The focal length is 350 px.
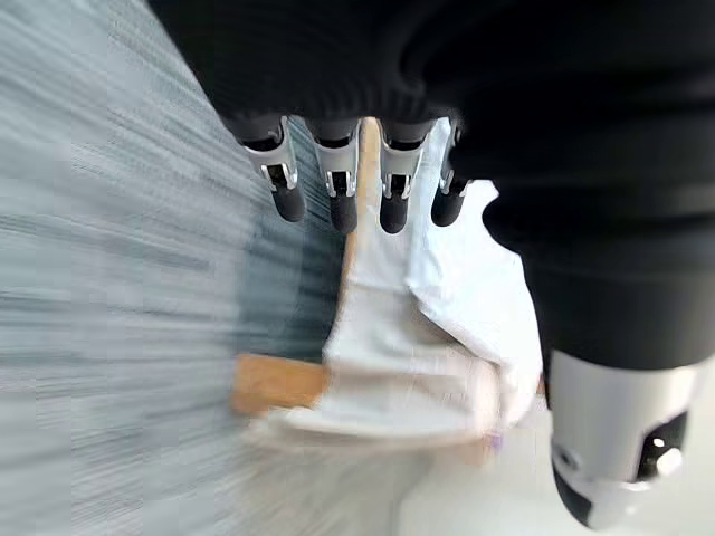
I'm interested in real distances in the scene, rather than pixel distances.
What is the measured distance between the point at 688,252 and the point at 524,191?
0.084 feet

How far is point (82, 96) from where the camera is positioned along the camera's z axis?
0.452 metres

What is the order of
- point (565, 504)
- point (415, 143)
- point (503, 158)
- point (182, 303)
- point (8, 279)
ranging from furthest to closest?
point (182, 303) > point (8, 279) > point (415, 143) > point (565, 504) > point (503, 158)

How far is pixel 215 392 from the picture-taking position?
0.702 meters

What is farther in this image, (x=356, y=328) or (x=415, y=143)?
(x=356, y=328)

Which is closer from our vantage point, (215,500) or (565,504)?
(565,504)

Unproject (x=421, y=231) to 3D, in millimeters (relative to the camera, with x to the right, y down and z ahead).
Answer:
(89, -88, 548)

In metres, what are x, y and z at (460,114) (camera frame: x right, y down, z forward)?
(0.018, -0.032, 0.065)

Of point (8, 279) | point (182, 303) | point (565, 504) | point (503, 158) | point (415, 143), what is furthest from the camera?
point (182, 303)

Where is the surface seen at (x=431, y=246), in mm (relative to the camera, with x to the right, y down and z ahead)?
(102, -64, 535)

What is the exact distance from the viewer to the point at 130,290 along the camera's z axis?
0.535 m

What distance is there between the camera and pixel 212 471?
73.1 cm

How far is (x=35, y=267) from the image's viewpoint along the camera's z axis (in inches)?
17.00

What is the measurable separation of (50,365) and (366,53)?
58.8 cm

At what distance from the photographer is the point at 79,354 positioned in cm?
48.7

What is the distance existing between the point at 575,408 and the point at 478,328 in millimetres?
407

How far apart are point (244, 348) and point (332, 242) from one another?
0.394 meters

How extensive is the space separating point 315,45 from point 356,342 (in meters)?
0.529

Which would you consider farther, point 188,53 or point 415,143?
point 415,143

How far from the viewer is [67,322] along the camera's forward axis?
0.469 metres

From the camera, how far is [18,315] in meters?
0.422

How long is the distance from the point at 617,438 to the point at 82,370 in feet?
2.033

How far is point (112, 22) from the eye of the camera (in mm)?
468
